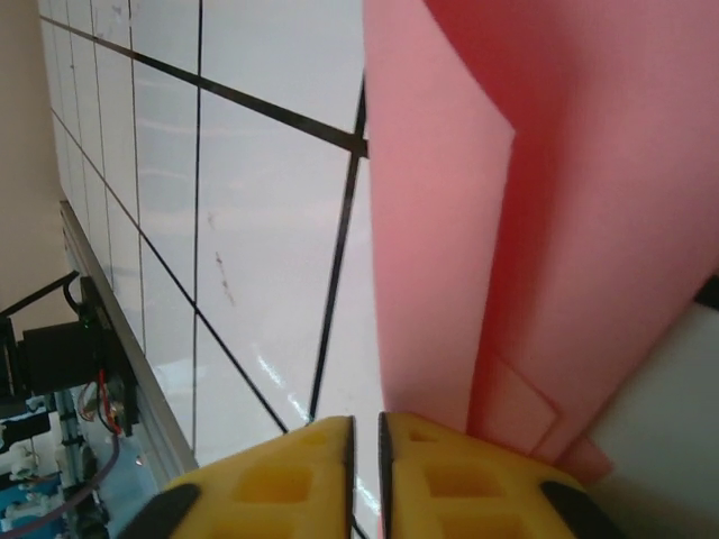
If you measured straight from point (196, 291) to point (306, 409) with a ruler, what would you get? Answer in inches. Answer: around 3.8 inches
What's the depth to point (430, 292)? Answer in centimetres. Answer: around 8.1 centimetres
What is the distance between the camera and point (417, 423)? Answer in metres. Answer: around 0.083 metres
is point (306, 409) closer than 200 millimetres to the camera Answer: yes
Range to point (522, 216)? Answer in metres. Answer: around 0.067 metres
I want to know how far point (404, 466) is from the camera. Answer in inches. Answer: around 2.7 inches
